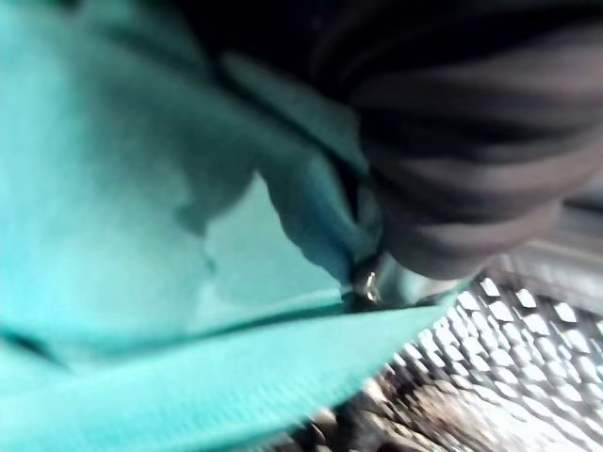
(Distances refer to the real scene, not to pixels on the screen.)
As the crow flies, the spot at pixel (218, 229) to the spot at pixel (59, 126) is 2.3 in.
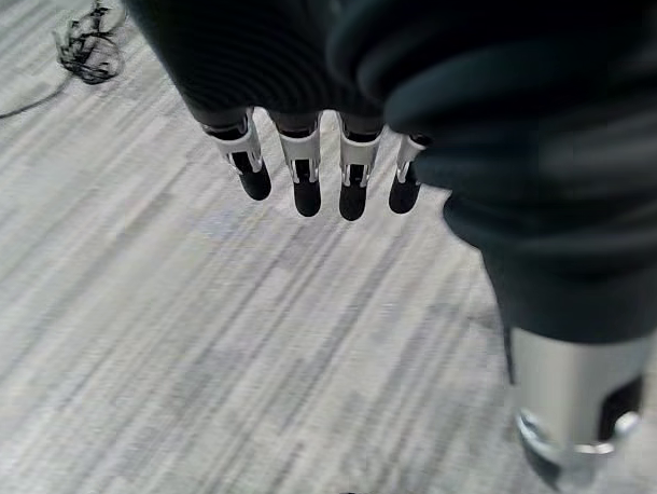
As the crow flies, the spot at pixel (16, 321) to the spot at pixel (8, 484) is 9.2 in.
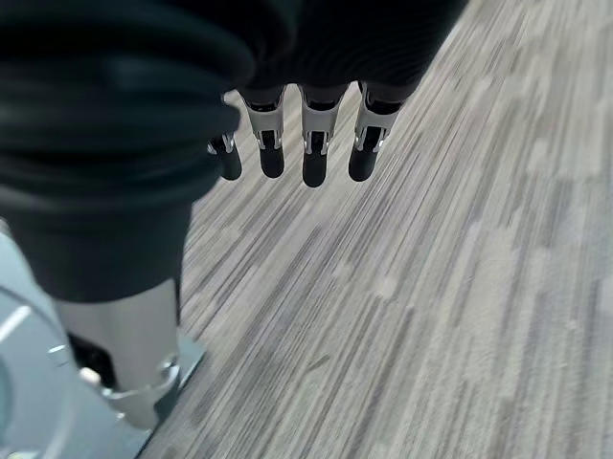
As the crow flies, the spot at pixel (351, 275) to the spot at pixel (529, 322) is 13.1 in.
